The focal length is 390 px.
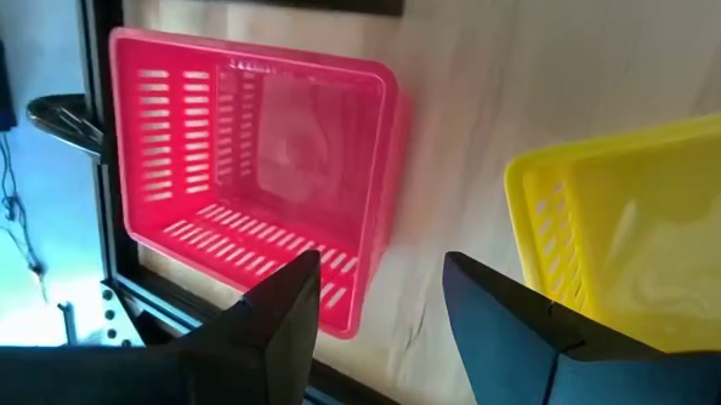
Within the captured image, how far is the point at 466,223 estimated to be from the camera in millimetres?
191

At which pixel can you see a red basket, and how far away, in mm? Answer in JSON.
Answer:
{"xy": [254, 174], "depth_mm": 241}

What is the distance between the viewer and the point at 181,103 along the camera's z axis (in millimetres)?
223

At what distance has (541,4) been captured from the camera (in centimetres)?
15.2

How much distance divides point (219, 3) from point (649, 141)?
0.720 ft

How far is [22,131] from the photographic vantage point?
79.19 inches

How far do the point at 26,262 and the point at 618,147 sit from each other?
124.91 inches

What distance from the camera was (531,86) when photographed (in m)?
0.16

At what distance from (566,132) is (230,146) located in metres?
0.18

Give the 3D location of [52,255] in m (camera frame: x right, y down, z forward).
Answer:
(-1.780, 0.306, 2.219)

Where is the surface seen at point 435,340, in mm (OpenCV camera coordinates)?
(41, 76, 217)

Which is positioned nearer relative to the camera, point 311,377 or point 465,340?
point 465,340

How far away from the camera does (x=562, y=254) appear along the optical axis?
0.15 meters

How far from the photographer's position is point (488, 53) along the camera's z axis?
0.17 meters

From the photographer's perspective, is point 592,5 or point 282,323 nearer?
point 282,323

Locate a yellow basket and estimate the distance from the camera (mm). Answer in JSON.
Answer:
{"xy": [630, 223], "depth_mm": 157}

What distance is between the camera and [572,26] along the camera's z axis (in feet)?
0.49

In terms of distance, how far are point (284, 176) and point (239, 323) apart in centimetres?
17.2

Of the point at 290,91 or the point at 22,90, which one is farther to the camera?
the point at 22,90
